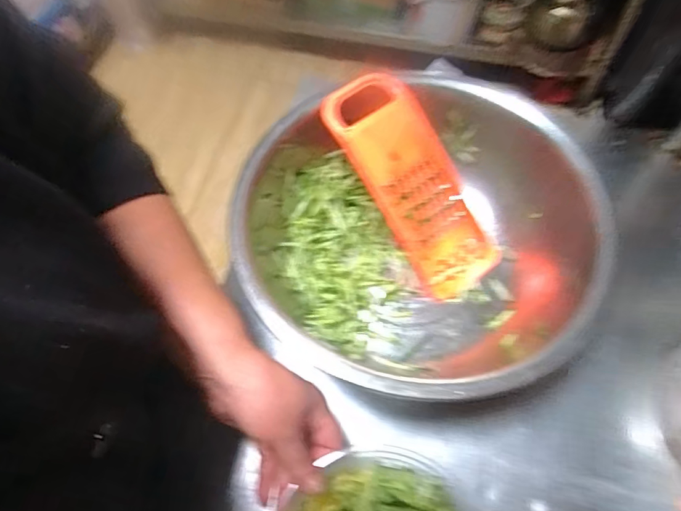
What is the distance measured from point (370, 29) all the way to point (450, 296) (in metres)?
1.493

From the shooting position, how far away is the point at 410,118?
1.511ft

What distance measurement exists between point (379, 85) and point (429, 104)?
67 mm

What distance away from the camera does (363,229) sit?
1.716ft

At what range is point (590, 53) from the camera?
4.894ft

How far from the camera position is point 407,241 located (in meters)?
0.470

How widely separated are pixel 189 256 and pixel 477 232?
12.02 inches

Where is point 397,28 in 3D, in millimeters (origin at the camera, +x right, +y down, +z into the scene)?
(206, -816, 1641)

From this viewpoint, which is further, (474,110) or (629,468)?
(474,110)

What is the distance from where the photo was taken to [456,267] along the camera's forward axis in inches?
19.06

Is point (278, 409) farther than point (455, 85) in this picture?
No

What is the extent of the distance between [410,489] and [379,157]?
297mm

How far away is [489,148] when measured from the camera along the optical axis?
19.90 inches

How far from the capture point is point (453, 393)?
1.073ft

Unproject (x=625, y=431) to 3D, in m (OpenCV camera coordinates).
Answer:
(0.268, 0.165, 0.429)

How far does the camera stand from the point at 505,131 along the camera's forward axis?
48.3 cm

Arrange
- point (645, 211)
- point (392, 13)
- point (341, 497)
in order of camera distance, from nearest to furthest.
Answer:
point (341, 497), point (645, 211), point (392, 13)

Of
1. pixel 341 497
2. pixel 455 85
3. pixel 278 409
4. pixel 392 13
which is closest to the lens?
pixel 278 409

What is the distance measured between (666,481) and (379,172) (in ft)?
1.244

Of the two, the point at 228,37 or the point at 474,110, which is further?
the point at 228,37

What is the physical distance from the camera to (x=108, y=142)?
30.3 cm

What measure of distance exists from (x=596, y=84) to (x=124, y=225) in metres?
1.685

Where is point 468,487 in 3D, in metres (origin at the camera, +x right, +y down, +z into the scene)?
(0.113, 0.204, 0.405)
